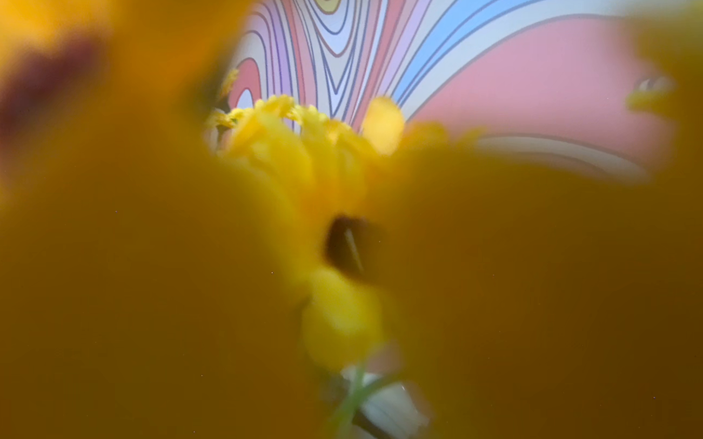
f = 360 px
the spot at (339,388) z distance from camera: 8 cm
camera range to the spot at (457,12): 45 cm
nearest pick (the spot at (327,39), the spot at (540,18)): The spot at (540,18)
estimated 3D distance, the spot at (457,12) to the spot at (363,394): 47 cm
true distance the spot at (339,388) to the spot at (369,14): 51 cm
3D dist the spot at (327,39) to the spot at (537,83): 28 cm
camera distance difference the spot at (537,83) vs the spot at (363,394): 35 cm
